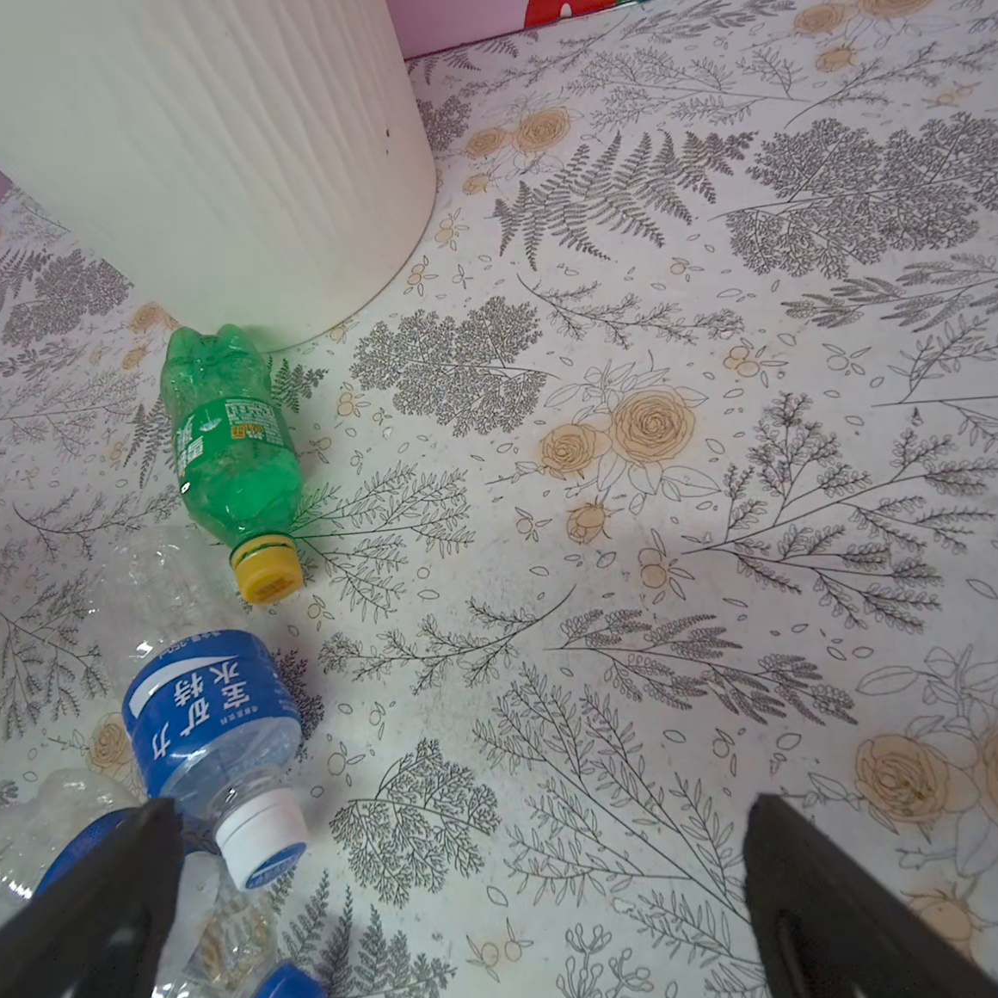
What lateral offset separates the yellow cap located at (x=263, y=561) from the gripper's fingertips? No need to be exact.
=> 9 cm left
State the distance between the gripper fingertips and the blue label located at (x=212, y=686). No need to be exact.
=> ~17 cm
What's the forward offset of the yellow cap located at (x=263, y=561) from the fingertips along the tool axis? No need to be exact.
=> ~17 cm
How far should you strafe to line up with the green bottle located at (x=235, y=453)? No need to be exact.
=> 11 cm left
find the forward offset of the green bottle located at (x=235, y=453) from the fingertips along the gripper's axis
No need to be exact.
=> ~21 cm
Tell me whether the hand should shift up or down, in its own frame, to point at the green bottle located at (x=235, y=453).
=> down
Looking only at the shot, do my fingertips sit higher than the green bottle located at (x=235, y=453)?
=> no
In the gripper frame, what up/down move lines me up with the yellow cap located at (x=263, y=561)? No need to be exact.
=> 6 cm down
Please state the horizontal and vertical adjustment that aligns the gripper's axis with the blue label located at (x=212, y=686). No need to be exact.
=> 10 cm left / 8 cm down
